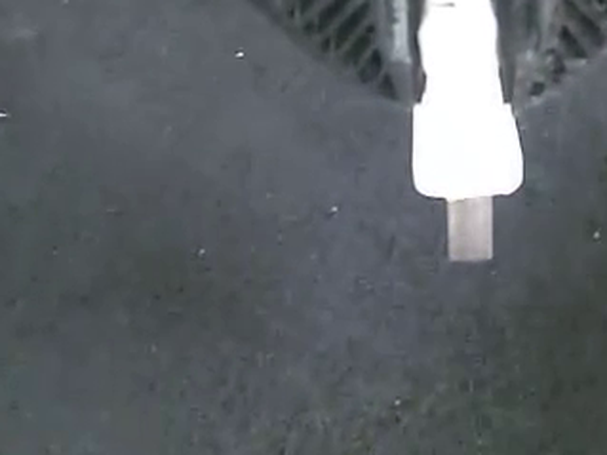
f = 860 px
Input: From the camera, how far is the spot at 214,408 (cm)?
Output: 18.9
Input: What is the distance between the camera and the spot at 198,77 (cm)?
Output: 21.1
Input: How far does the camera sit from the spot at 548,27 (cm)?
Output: 10.6
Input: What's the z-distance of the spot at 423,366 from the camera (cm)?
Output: 18.6
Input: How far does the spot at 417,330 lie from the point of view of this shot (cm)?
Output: 18.8
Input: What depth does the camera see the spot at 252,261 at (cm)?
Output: 19.7
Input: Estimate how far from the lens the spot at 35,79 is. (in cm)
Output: 21.6
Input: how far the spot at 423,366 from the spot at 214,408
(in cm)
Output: 4.5
